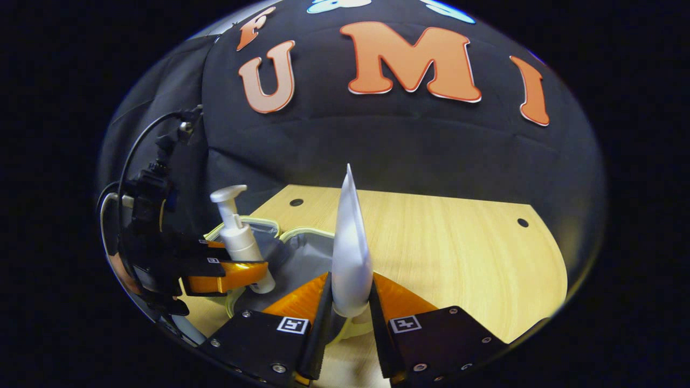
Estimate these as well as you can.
**Question:** Which lies at a shorter distance from the camera: the white tube located at column 350, row 253 or point column 408, row 250?
A. the white tube located at column 350, row 253
B. point column 408, row 250
**Answer:** A

**Question:** Which is nearer to us in this shot, the suitcase located at column 302, row 253 or point column 406, row 159?
A. point column 406, row 159
B. the suitcase located at column 302, row 253
**Answer:** B

**Question:** Please estimate how far point column 440, row 171 lies from the suitcase located at column 302, row 253.
A. 48.1 cm
B. 74.4 cm
**Answer:** A

**Question:** Figure out whether point column 432, row 159 or point column 203, row 186 is nearer the camera.
A. point column 432, row 159
B. point column 203, row 186
**Answer:** A

**Question:** Give me the depth of point column 303, row 178.
A. 122.0 cm
B. 67.7 cm
**Answer:** B

**Question:** Compute the depth of point column 316, row 102 in camera coordinates.
A. 70.0 cm
B. 42.6 cm
**Answer:** B

**Question:** What's the camera's distance to point column 440, row 171?
A. 27.8 cm
B. 85.5 cm
C. 48.8 cm
**Answer:** C

